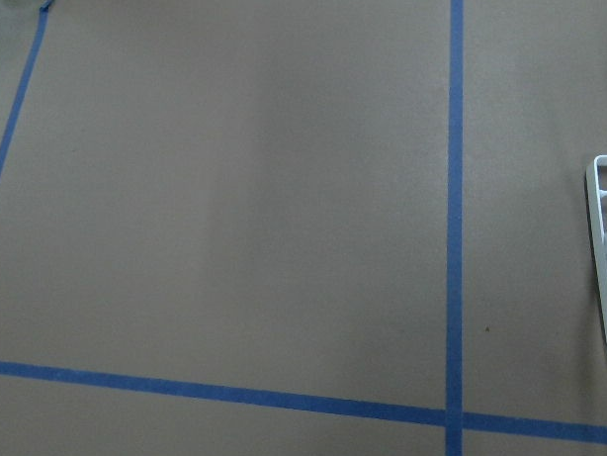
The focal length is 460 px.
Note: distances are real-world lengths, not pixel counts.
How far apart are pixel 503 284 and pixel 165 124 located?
297 mm

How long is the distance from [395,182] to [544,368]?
0.157 meters

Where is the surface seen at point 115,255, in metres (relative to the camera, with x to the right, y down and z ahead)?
(-0.151, 0.022, 0.365)

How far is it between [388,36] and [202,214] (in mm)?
212

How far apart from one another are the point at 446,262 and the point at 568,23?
8.48 inches

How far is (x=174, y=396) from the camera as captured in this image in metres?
0.323

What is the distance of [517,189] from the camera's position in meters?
0.322

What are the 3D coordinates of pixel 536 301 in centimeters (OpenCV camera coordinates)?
(15.2, 4.8, 29.8)

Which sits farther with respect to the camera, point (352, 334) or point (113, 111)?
point (113, 111)

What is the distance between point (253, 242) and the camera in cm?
34.7

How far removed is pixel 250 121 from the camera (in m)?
0.380

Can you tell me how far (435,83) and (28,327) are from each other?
0.374m

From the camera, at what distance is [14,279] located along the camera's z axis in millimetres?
376

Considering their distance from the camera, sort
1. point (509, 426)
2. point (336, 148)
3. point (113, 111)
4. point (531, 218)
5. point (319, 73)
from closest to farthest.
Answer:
point (509, 426), point (531, 218), point (336, 148), point (319, 73), point (113, 111)

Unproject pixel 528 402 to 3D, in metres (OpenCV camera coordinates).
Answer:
(0.139, 0.107, 0.282)

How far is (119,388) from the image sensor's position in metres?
0.332

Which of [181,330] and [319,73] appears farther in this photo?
[319,73]

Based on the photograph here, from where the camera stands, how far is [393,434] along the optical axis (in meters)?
0.290

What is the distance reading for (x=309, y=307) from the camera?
32.4 centimetres

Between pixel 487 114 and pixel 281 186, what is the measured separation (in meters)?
0.165

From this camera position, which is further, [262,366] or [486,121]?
[486,121]

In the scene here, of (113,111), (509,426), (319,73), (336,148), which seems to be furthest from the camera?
(113,111)

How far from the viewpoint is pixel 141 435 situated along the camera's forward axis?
31.8cm
